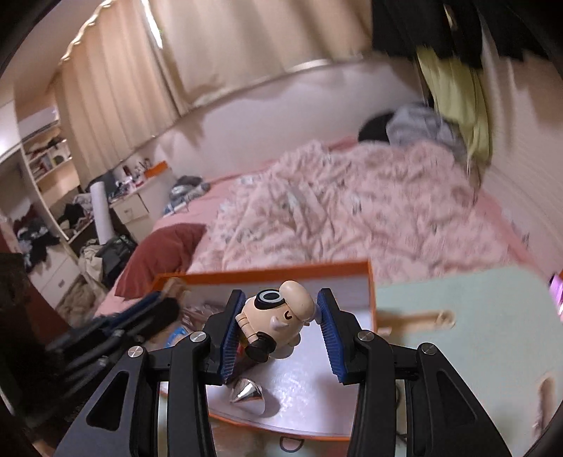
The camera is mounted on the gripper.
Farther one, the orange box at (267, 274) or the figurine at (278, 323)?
My answer is the orange box.
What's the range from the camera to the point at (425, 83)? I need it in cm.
80.1 centimeters, roughly.
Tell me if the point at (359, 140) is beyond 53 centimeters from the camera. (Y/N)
Y
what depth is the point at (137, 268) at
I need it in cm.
I'd say 74.6 centimeters.
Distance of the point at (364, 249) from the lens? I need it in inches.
The camera is 22.1 inches from the point at (364, 249).
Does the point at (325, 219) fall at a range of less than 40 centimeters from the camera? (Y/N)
N
